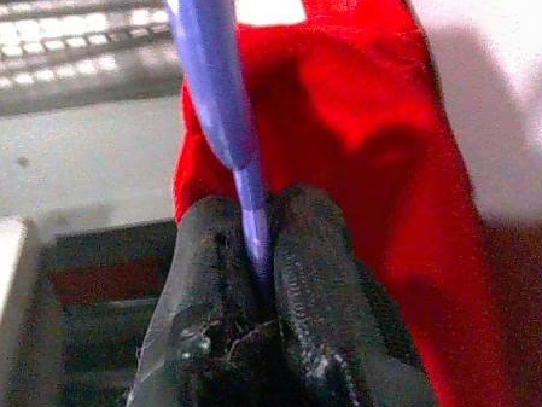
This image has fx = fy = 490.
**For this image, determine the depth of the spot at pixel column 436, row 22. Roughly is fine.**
18 centimetres.

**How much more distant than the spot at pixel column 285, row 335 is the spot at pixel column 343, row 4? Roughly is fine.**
17 centimetres.

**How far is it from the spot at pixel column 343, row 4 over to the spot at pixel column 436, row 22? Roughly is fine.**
7 centimetres.

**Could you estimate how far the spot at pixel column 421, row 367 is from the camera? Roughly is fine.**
6 centimetres.

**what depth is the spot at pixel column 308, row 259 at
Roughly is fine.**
7 centimetres.

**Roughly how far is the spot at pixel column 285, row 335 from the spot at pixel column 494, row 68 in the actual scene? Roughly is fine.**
12 centimetres.

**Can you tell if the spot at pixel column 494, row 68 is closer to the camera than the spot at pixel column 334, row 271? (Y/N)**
N.

